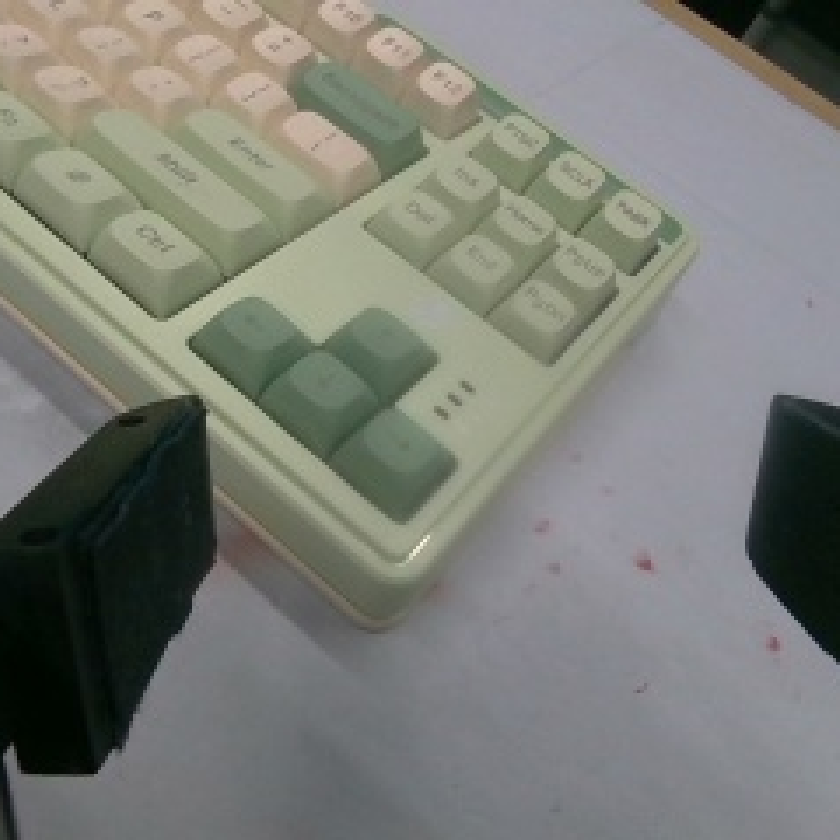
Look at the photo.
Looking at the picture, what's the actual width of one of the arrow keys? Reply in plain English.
A grasp on one of the arrow keys requires a jaw opening of about 0.7 inches.
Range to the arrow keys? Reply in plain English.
By my estimate, the arrow keys are 5.8 inches from the camera.
